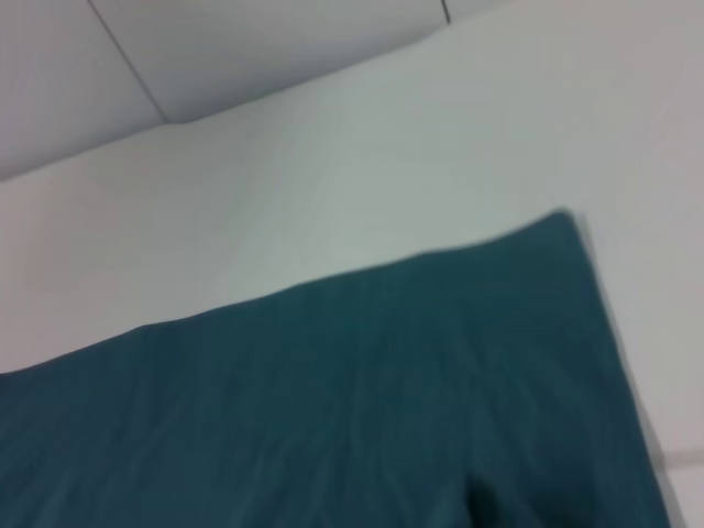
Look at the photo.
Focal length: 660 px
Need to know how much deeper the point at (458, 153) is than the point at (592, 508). about 27.9 centimetres
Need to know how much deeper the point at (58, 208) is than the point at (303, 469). about 42.4 centimetres
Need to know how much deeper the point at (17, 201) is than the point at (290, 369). about 42.1 centimetres
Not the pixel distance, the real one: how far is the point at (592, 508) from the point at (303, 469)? about 16.1 centimetres
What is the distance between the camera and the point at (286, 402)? about 43.3 centimetres
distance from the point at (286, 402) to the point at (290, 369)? about 2.8 centimetres
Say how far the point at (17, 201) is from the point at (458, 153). about 60.5 centimetres
